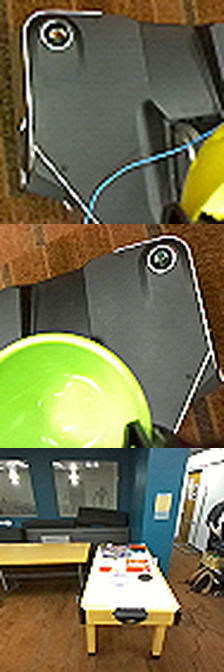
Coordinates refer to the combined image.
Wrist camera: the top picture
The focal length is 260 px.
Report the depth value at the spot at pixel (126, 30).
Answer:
20.9 inches
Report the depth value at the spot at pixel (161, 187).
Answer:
18.0 inches
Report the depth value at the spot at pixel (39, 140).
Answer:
17.5 inches
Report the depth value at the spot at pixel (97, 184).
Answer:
17.7 inches
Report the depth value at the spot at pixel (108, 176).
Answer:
17.9 inches
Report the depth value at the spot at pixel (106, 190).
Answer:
17.6 inches
